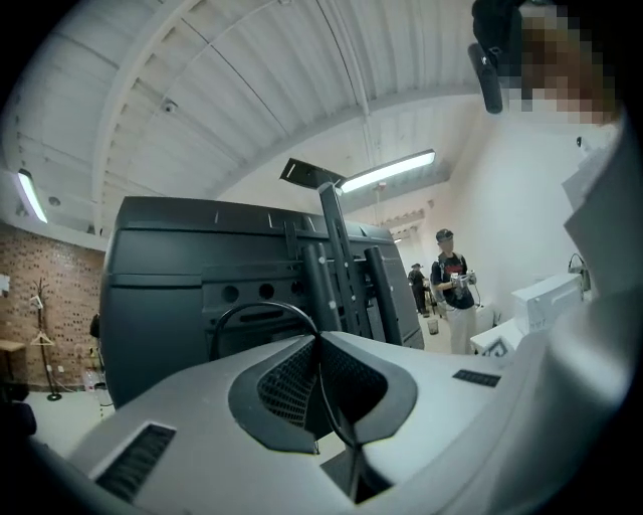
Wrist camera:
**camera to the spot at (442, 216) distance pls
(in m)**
3.169 metres

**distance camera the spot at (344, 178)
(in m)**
0.585 metres

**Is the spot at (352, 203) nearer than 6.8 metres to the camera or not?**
yes

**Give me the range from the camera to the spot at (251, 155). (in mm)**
1484 millimetres

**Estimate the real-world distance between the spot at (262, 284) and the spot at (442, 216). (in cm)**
446.1 centimetres

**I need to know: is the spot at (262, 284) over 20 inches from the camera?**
no

